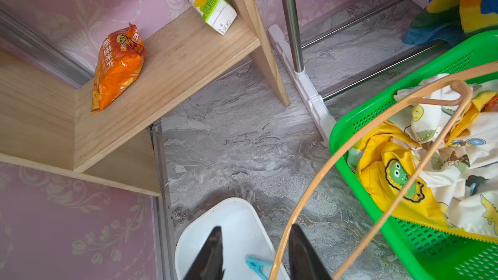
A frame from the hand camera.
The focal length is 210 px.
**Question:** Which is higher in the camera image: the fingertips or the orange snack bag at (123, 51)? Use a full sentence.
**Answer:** In the camera image, the orange snack bag at (123, 51) appears higher than the fingertips.

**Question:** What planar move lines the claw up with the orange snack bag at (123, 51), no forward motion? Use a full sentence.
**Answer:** In the wrist camera view, aligning the jaws with the orange snack bag at (123, 51) takes a move of 0.222 m to the left and 0.023 m up.

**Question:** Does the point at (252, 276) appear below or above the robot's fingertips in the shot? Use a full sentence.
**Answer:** In the shot, the point at (252, 276) is below the robot's fingertips.

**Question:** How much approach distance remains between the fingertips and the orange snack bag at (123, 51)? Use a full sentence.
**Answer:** For the fingertips to be even with the orange snack bag at (123, 51), the arm must advance 0.295 m.

